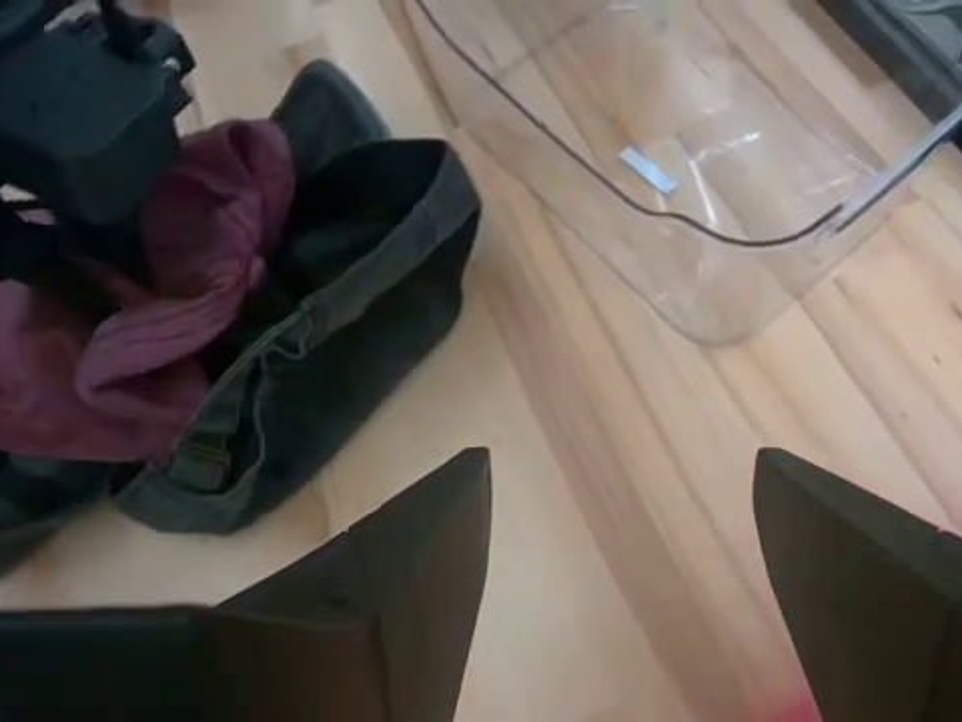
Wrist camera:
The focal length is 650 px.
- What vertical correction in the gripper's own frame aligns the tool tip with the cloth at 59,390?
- Move 4.3 centimetres down.
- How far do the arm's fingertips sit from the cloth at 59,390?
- 25.5 centimetres, roughly.
